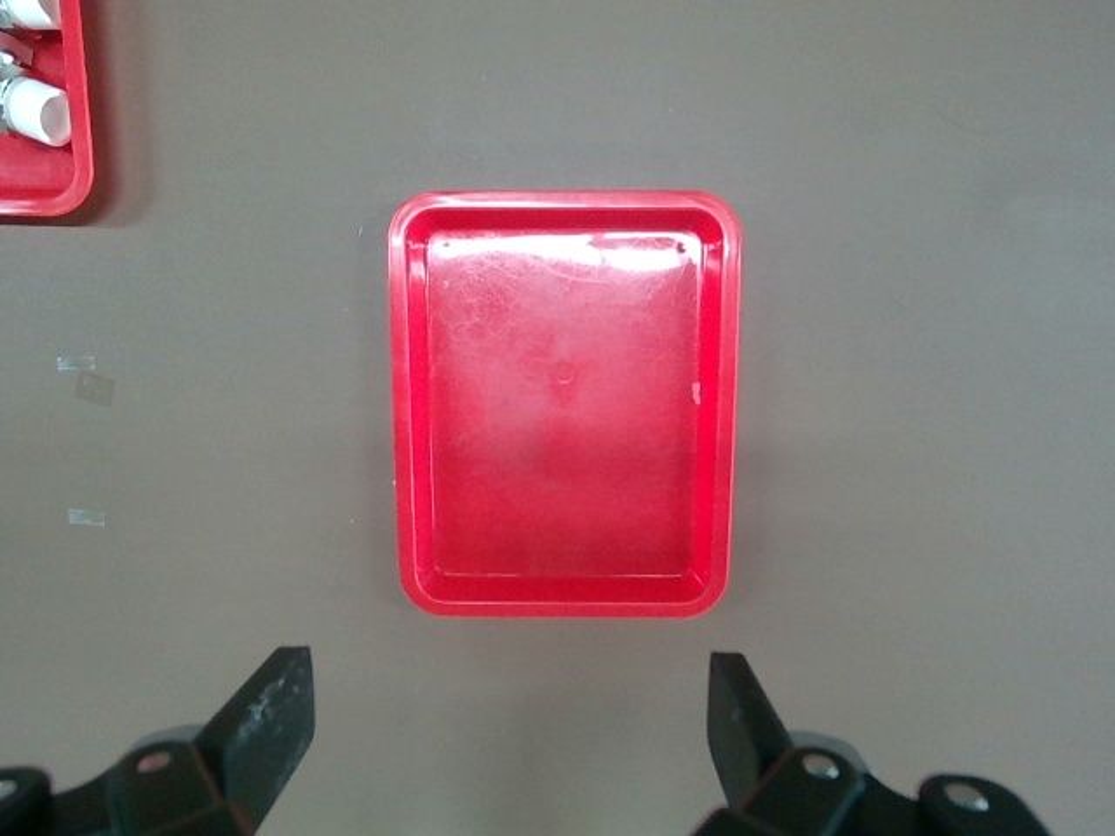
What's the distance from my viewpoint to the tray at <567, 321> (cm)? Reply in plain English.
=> The tray at <567, 321> has a depth from the camera of 54.0 centimetres.
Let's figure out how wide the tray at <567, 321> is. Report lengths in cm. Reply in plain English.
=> The tray at <567, 321> is roughly 26.4 centimetres across.
